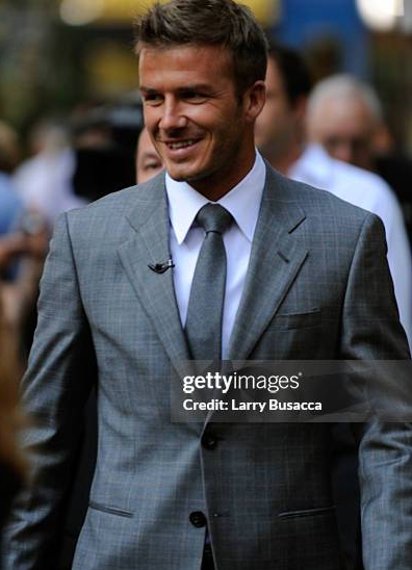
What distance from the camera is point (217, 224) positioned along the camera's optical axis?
7879 mm

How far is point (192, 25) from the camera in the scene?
7.78 m

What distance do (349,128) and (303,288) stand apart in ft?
26.2

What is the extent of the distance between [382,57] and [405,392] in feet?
84.4

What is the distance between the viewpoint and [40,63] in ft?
140

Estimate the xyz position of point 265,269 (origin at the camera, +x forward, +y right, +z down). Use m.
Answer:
(7.76, 0.14, -0.04)

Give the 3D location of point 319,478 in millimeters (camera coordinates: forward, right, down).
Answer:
(7746, 274, 467)

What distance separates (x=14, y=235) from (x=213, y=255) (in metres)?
8.16

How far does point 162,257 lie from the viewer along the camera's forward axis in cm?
784

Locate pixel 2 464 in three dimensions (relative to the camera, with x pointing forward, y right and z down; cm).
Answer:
(536, -34, 30)

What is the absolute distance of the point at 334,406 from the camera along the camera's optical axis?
7.91 meters

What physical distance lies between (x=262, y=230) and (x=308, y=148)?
283 inches

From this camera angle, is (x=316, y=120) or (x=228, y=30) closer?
(x=228, y=30)

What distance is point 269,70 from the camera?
41.5 ft

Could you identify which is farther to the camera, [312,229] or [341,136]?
[341,136]

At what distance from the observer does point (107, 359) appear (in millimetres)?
7781

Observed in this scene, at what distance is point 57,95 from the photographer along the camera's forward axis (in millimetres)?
42466

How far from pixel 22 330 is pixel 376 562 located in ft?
22.4

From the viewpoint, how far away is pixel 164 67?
7793mm

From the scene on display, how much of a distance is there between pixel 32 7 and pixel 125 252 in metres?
32.9

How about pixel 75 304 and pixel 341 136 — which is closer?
pixel 75 304
